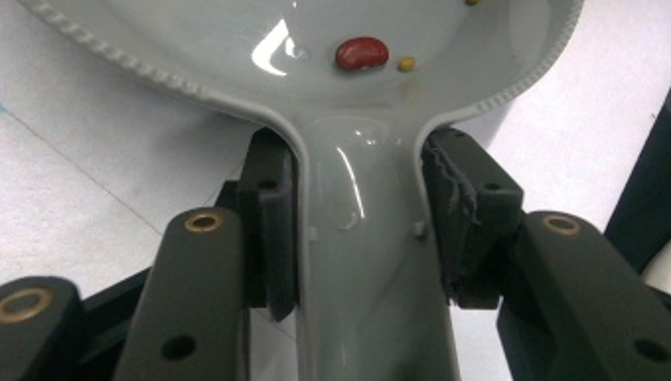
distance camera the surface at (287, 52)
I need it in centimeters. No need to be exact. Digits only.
12
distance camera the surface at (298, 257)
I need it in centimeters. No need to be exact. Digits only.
9
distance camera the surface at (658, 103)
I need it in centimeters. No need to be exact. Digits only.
18
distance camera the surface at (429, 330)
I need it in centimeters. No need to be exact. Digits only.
8
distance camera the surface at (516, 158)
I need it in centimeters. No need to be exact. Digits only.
15
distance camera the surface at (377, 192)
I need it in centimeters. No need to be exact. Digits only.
9
